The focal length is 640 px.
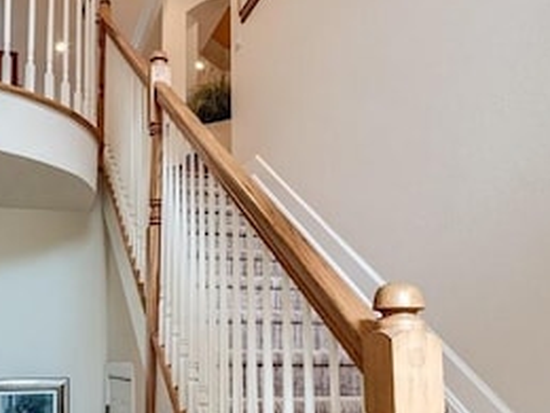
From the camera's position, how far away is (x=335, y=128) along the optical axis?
11.3 ft

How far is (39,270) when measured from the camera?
376 centimetres

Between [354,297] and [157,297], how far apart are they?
1417 millimetres

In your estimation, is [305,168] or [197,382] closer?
[197,382]

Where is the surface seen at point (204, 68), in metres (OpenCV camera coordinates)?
(-0.76, -1.38, 6.76)

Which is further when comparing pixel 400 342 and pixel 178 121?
pixel 178 121

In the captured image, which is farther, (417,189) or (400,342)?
(417,189)

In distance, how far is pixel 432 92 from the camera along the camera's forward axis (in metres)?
2.72

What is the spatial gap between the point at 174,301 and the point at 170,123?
25.6 inches

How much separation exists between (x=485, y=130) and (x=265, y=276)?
4.24 ft

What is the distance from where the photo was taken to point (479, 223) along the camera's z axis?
2.40 meters

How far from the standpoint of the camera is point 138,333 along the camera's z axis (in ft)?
8.69

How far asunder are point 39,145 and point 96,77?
3.02 feet

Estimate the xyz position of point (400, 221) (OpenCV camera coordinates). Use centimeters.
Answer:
(51, 8, 284)

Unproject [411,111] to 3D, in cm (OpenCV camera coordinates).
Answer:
(54, -38, 284)

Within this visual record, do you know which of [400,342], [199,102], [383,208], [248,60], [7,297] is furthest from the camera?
[199,102]

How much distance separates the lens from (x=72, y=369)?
370 centimetres

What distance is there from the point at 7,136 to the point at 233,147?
2.39 metres

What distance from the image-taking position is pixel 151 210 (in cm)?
240

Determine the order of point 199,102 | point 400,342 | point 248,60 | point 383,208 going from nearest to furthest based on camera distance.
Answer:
point 400,342 < point 383,208 < point 248,60 < point 199,102

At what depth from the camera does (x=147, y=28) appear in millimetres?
7387

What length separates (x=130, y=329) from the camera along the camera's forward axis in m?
3.04

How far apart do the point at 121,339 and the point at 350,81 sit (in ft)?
5.76
